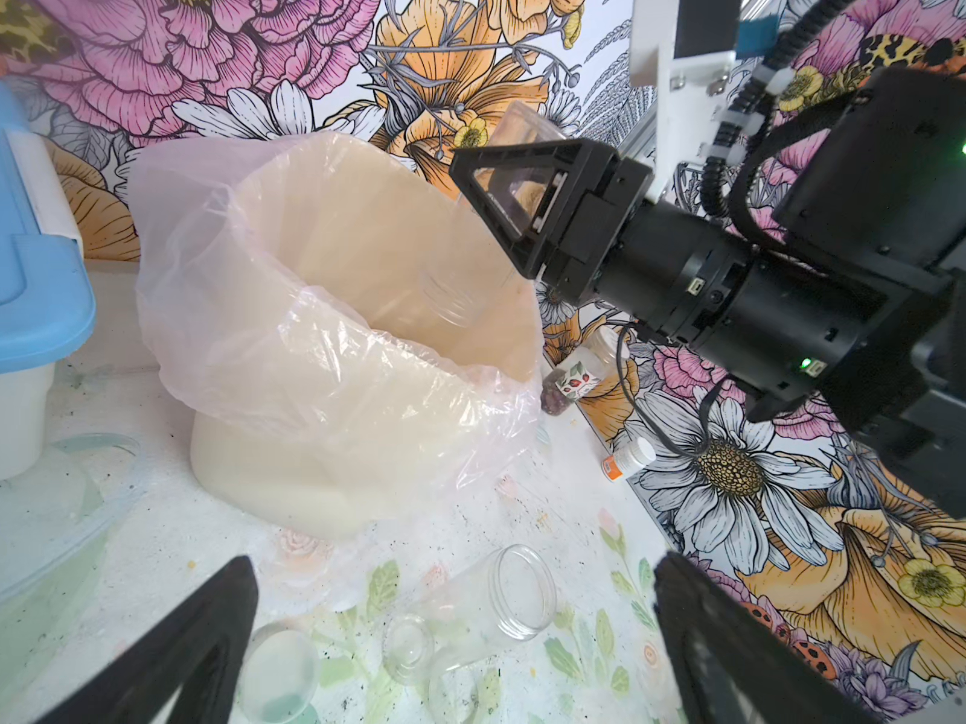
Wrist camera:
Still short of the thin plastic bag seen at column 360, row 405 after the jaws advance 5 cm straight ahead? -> yes
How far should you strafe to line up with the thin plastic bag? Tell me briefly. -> From here, 5.3 cm to the left.
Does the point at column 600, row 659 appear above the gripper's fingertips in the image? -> No.
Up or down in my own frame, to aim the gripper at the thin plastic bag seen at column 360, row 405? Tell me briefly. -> Move the gripper down.
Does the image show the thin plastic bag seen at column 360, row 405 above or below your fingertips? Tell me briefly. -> In the image, the thin plastic bag seen at column 360, row 405 is above the fingertips.
